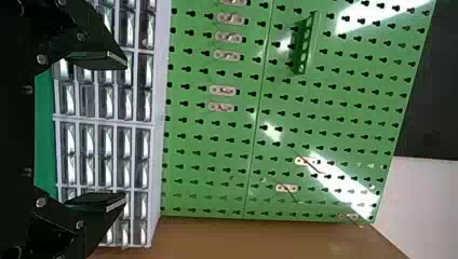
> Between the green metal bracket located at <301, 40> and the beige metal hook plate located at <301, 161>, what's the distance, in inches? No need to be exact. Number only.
16
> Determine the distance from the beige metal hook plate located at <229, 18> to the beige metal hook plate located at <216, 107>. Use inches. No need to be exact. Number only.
11
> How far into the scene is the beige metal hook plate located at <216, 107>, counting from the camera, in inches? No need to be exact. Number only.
31
